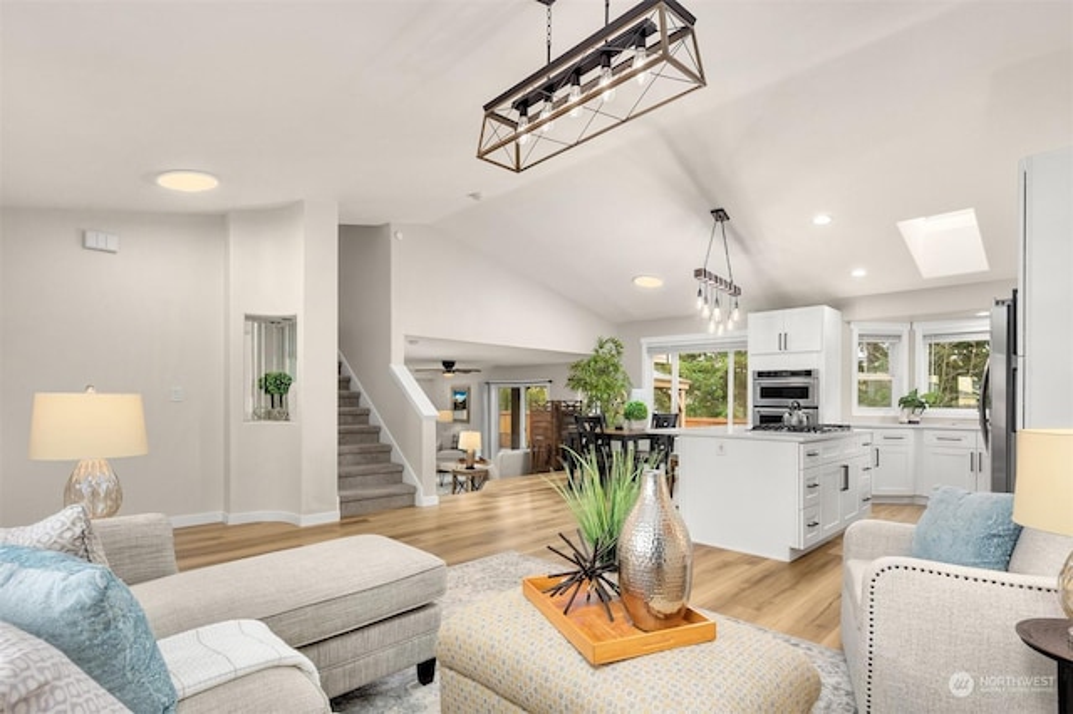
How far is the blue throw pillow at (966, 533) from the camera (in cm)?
192.3
